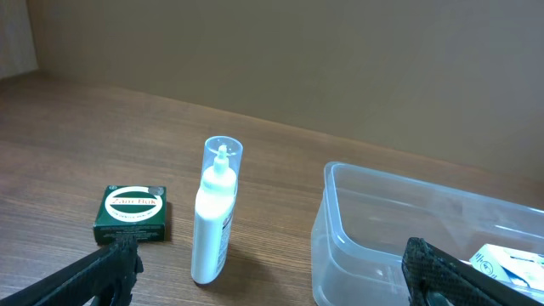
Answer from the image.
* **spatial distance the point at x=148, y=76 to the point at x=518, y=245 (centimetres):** 67
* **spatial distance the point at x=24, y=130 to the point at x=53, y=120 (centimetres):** 4
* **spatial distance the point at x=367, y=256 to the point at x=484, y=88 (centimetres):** 53
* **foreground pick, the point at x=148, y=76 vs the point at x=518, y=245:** point at x=518, y=245
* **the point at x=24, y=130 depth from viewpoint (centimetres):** 40
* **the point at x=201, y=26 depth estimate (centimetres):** 53
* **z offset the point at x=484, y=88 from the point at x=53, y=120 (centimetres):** 10
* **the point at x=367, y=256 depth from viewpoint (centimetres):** 20
